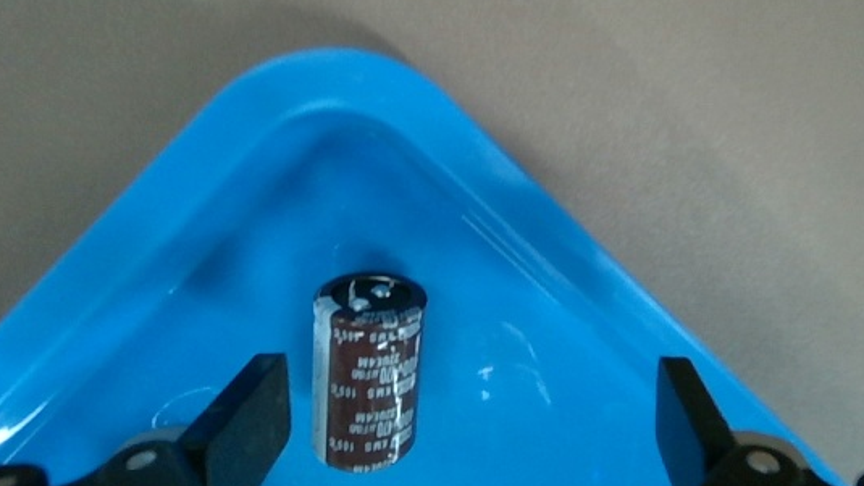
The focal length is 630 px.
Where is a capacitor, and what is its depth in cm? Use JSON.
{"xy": [369, 315], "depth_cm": 16.1}
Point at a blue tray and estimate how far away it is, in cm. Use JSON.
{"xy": [333, 163], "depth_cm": 17.5}
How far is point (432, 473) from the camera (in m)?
0.206
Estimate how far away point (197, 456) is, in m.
0.113
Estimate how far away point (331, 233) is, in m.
0.180
